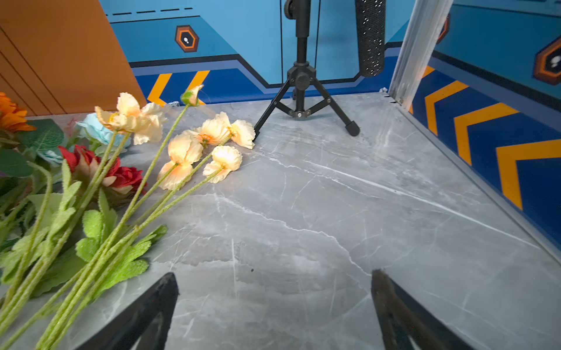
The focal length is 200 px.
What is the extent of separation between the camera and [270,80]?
458 mm

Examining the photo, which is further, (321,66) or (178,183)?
(321,66)

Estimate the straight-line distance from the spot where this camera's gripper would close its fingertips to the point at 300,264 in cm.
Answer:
9.0

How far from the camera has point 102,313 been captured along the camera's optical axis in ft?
0.521

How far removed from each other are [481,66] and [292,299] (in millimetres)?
393

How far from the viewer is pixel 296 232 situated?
0.200 metres

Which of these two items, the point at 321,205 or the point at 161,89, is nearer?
the point at 321,205

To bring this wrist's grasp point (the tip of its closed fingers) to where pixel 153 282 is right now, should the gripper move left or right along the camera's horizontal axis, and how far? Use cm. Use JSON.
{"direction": "left", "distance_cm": 10.8}

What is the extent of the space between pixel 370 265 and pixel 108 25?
22.25 inches

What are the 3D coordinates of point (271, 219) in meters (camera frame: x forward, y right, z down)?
(0.214, -0.003, 0.049)

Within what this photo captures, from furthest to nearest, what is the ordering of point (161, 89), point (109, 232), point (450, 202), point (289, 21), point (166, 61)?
point (161, 89) > point (166, 61) > point (289, 21) > point (450, 202) > point (109, 232)

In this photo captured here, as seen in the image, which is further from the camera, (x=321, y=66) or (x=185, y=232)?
(x=321, y=66)

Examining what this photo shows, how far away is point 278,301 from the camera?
0.158 metres

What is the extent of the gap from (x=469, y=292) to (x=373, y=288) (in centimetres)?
12.7

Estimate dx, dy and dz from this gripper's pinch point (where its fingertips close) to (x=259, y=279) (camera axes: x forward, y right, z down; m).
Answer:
(0.075, -0.014, 0.037)

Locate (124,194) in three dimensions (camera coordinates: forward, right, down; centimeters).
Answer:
(21.5, -16.5, 2.5)

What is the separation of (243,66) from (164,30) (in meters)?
0.162

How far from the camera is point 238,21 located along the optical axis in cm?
38.4

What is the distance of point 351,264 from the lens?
0.174 meters

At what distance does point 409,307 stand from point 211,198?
0.211 m

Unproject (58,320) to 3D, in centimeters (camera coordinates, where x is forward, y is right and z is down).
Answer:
(14.1, -15.5, 10.1)

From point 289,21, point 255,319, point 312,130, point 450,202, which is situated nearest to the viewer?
point 255,319

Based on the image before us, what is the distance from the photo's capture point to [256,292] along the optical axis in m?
0.163

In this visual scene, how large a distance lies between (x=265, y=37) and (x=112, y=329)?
0.457m

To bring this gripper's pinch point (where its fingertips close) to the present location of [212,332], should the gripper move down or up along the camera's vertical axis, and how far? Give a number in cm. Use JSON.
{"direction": "down", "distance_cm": 6.2}

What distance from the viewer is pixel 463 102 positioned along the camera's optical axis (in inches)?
12.37

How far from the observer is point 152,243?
0.656ft
